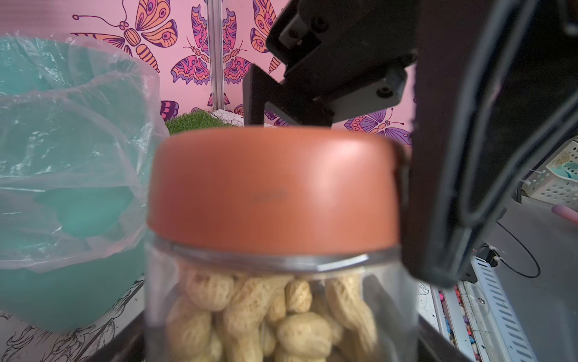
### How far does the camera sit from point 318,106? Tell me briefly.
Approximately 0.138 meters.

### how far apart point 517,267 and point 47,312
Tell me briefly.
Roughly 0.750 meters in a straight line.

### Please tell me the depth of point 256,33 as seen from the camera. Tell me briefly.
The depth is 0.658 meters.

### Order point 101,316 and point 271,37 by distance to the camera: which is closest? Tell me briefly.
The closer one is point 271,37.

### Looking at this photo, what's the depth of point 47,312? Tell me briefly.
About 0.211 meters.

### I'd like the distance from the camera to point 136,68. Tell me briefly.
Looks like 0.212 meters.

